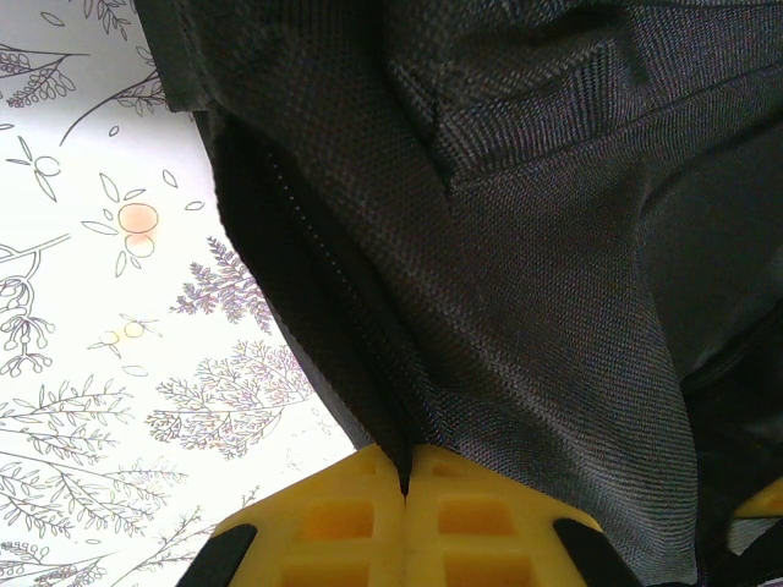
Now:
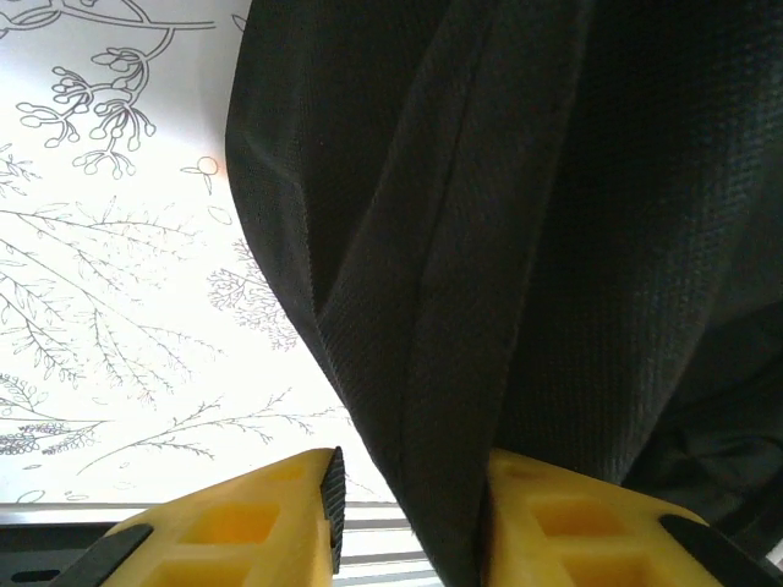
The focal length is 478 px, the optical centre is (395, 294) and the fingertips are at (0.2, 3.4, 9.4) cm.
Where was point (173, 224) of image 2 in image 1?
[98, 390]
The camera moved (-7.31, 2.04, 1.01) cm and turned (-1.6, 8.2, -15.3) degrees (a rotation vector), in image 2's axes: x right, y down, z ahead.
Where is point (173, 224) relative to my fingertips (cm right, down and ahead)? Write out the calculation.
In image 1: (98, 390)
Lens distortion: small
Without the rotation = (98, 390) rotated by (1.6, -8.2, 15.3) degrees = (-21, 286)
Disparity in x = -21 - 173 = -194 px
Pixels from centre = -21 - 395 = -416 px
Depth = (focal length · move right - pixels from centre · move ahead) / disparity = (478 · (-7.31) - (-416) · 1.01) / (-194) = (-3494.18 - (-420.16)) / (-194) = -3074.02 / (-194) = 15.8 cm
Right of the camera = (x - centre x) · depth / focal length = (173 - 395) · 15.8 / 478 = -7.3 cm
Down from the camera = (y - centre y) · depth / focal length = (224 - 294) · 15.8 / 478 = -2.3 cm
Offset = (right, down, depth) - fingertips = (-7.3, -2.3, 15.8) - (0.2, 3.4, 9.4) = (-7.5, -5.7, 6.4) cm
Between the fingers? no
